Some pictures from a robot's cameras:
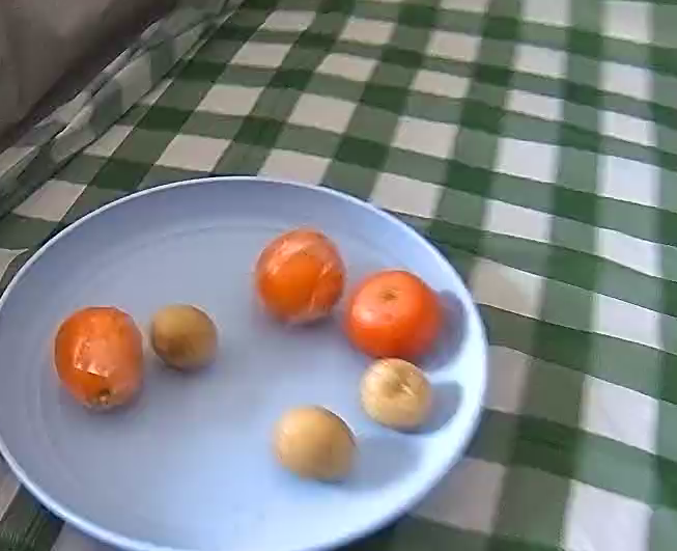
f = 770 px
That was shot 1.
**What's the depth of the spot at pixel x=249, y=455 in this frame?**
Around 274 mm

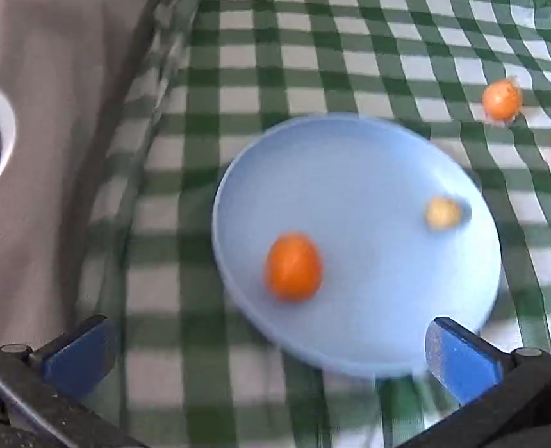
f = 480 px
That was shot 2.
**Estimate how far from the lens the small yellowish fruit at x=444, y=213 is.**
Around 314 mm

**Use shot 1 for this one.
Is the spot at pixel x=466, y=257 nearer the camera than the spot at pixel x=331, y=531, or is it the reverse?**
The spot at pixel x=331, y=531

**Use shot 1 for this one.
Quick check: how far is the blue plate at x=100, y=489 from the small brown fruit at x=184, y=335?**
Around 69 mm

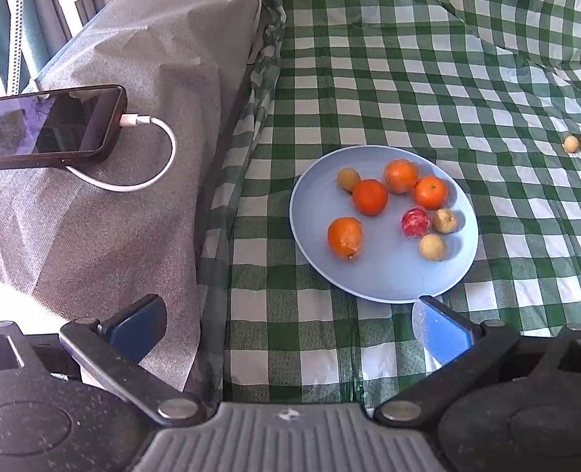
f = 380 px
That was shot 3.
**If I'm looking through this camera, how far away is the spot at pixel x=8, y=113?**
Around 231 mm

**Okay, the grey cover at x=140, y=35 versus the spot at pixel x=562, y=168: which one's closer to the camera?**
The grey cover at x=140, y=35

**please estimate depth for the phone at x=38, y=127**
Around 227 mm

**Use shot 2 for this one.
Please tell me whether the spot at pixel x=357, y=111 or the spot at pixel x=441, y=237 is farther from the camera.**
The spot at pixel x=357, y=111

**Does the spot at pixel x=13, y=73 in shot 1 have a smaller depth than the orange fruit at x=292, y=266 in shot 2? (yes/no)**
No

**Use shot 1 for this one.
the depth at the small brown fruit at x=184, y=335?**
Around 296 mm

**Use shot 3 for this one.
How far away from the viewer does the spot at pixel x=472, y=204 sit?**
Around 400 mm

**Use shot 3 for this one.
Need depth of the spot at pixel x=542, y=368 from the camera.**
Around 65 mm

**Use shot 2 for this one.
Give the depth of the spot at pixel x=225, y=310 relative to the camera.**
Around 283 mm

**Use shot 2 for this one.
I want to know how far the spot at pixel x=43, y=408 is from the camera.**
Around 71 mm

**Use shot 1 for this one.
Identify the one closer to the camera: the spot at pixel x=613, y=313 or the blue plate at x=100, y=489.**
The blue plate at x=100, y=489

